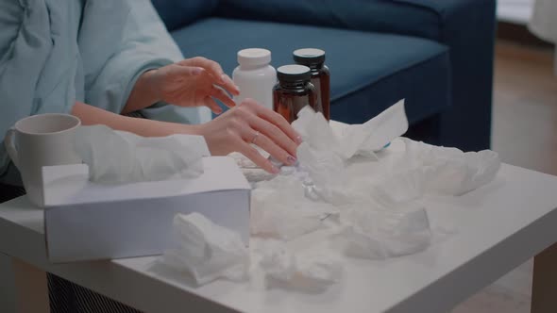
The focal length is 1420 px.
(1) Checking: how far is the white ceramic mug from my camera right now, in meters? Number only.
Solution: 1.75
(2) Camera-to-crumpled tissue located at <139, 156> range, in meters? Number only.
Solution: 1.69
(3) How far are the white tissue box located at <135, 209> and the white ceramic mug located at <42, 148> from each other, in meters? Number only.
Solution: 0.19
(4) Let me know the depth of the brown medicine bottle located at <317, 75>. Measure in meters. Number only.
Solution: 1.95
